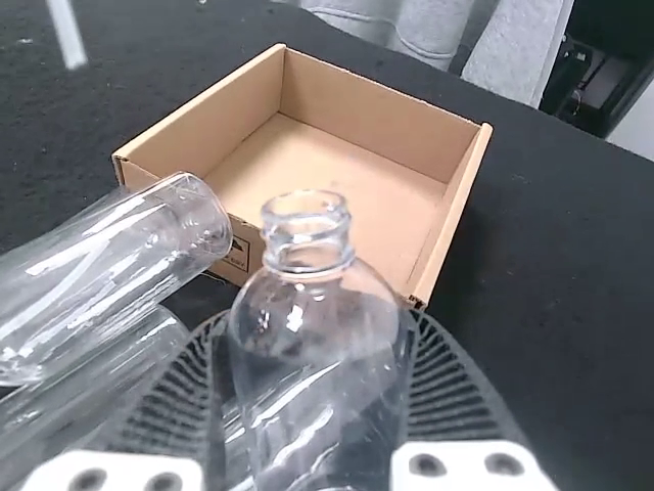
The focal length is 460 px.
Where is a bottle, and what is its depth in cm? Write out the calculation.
Location: (319, 342)
Opposite edges: (230, 340), (408, 340)
Size in the image = 408 − 230 = 178 px
Physical size ≈ 4.3 cm
Distance = focal length × physical size / size in the image = 460 × 4.3 / 178 = 11.1 cm
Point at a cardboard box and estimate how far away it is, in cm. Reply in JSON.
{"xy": [289, 123], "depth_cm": 36.3}
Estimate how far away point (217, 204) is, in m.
0.198
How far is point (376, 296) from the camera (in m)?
0.110
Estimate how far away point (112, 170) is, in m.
0.288
